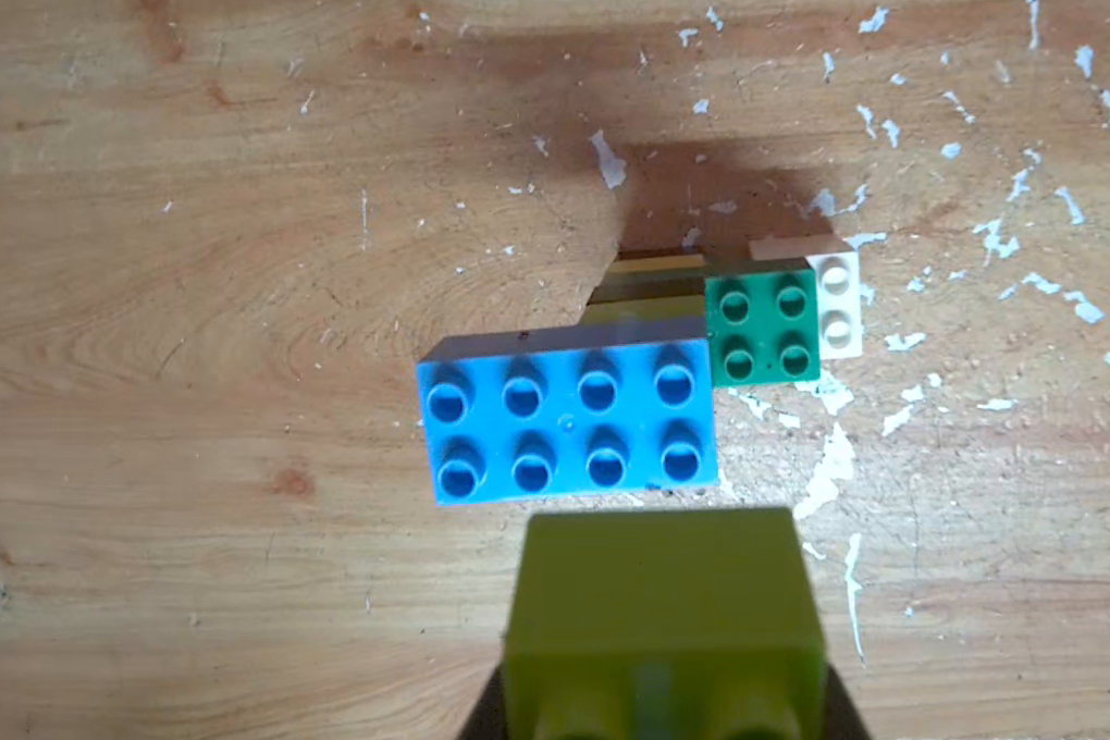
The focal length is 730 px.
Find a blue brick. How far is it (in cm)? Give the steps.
Pixel: (575, 409)
Edges: (425, 422), (712, 400)
Span in pixels = sqrt((712 - 425)**2 + (422 - 400)**2) = 288 px
Actual span ~ 6.1 cm
Distance from the camera = focal length * actual span / span in pixels = 730 * 6.1 / 288 = 15.5 cm
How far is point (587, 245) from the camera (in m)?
0.268
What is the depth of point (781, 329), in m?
0.213
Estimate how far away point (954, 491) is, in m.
0.280
